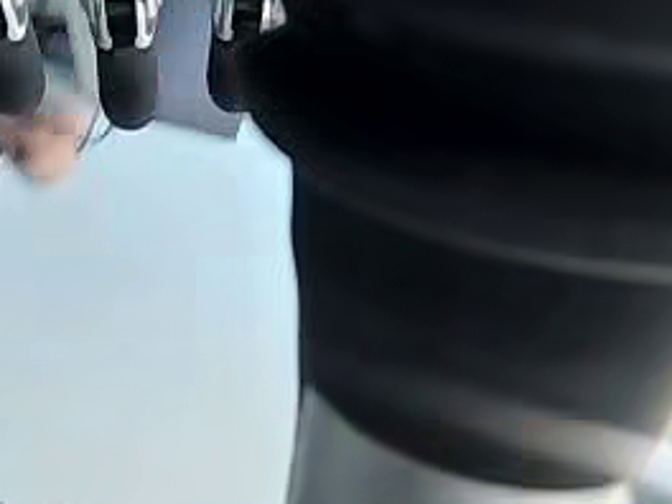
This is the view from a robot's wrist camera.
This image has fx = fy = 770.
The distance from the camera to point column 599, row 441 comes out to 7.0 cm.
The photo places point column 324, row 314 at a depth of 7.2 cm.
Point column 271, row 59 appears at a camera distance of 6.5 cm.
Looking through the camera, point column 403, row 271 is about 6.6 cm away.
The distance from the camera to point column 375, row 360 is 7.1 cm.
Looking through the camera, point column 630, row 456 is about 7.2 cm away.
